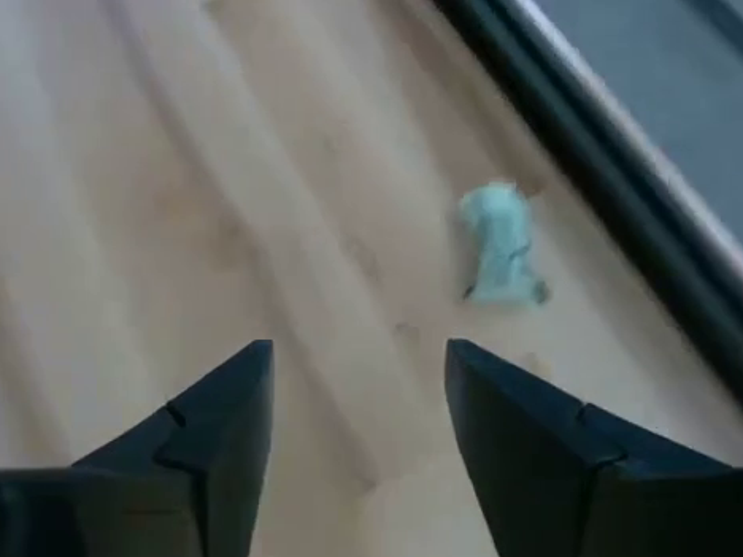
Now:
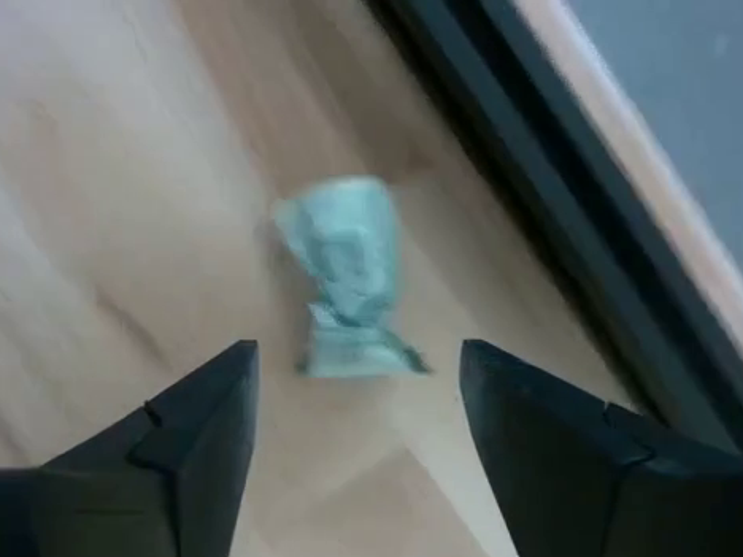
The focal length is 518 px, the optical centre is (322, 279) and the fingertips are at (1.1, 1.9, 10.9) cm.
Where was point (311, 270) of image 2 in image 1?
[480, 236]
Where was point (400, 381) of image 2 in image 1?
[528, 306]
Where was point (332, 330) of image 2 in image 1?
[493, 265]
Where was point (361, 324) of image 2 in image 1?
[510, 262]
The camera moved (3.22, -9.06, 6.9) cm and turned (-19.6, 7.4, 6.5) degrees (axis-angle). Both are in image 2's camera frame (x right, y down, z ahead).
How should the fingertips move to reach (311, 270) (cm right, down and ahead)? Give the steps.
Match in image 1: (480, 236)
Lens distortion: small
Corrected for the turn = (480, 236) rotated by (19.6, -7.4, -6.5) degrees = (404, 34)
Disparity in y = 34 - 270 = -236 px
Pixels from centre = 34 - 279 = -245 px
Depth = (focal length · move down - pixels from centre · move ahead) / disparity = (518 · (-9.06) - (-245) · 6.9) / (-236) = (-4693.08 - (-1690.5)) / (-236) = -3002.58 / (-236) = 12.7 cm
Right of the camera = (x - centre x) · depth / focal length = (311 - 322) · 12.7 / 518 = -0.3 cm
Down from the camera = (y - centre y) · depth / focal length = (270 - 279) · 12.7 / 518 = -0.2 cm
Offset = (right, down, depth) - fingertips = (-0.3, -0.2, 12.7) - (1.1, 1.9, 10.9) = (-1.4, -2.1, 1.8) cm
If I closed now, would that point be between the fingertips? no
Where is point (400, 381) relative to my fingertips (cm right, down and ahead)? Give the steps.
Match in image 1: (528, 306)
Lens distortion: small
Corrected for the turn = (528, 306) rotated by (19.6, -7.4, -6.5) degrees = (453, 107)
Disparity in y = 107 - 381 = -274 px
Pixels from centre = 107 - 279 = -172 px
Depth = (focal length · move down - pixels from centre · move ahead) / disparity = (518 · (-9.06) - (-172) · 6.9) / (-274) = (-4693.08 - (-1186.8)) / (-274) = -3506.28 / (-274) = 12.8 cm
Right of the camera = (x - centre x) · depth / focal length = (400 - 322) · 12.8 / 518 = 1.9 cm
Down from the camera = (y - centre y) · depth / focal length = (381 - 279) · 12.8 / 518 = 2.5 cm
Offset = (right, down, depth) - fingertips = (1.9, 2.5, 12.8) - (1.1, 1.9, 10.9) = (0.8, 0.6, 1.9) cm
If I closed now, would that point be between the fingertips? no
